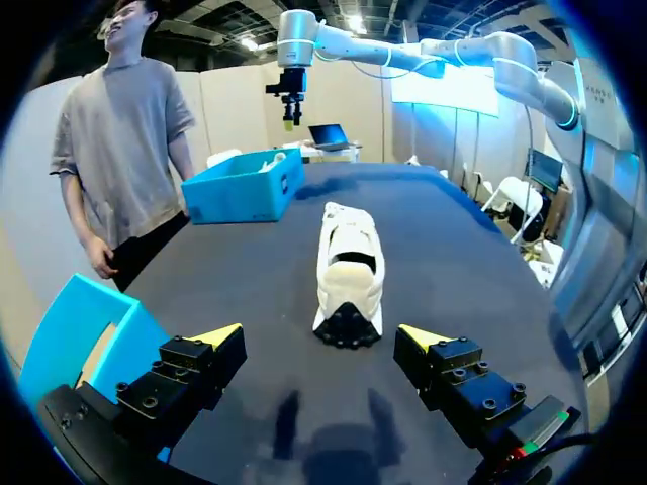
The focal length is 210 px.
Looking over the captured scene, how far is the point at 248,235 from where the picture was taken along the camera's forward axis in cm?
50.9

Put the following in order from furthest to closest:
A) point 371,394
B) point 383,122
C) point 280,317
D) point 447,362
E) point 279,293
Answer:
point 383,122, point 279,293, point 280,317, point 371,394, point 447,362

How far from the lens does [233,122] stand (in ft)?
7.188

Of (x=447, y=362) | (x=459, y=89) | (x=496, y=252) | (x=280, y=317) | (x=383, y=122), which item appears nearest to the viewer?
(x=447, y=362)

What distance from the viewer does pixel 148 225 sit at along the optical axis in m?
0.487

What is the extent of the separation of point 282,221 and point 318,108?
218.8cm

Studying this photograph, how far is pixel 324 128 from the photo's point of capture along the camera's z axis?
186.0 cm

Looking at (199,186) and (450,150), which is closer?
(199,186)

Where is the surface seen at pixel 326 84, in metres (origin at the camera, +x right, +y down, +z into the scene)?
(0.048, -1.846, 1.910)

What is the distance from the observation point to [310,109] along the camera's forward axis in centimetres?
214.5

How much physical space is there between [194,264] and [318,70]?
8.222ft

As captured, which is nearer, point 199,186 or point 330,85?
point 199,186

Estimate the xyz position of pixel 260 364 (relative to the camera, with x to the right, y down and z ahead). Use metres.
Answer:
(-0.080, 0.153, 0.242)

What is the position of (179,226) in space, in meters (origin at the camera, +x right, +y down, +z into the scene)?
(-0.488, -0.070, 0.614)

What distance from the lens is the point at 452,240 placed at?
1.424 ft

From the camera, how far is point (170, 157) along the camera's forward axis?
0.561 meters

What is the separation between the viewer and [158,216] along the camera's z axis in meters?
0.519

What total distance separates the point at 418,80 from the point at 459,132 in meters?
0.721

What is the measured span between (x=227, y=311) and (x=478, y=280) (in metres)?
0.456

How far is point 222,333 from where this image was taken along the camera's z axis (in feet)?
0.298

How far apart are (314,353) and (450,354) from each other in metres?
0.223

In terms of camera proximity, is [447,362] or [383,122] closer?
[447,362]
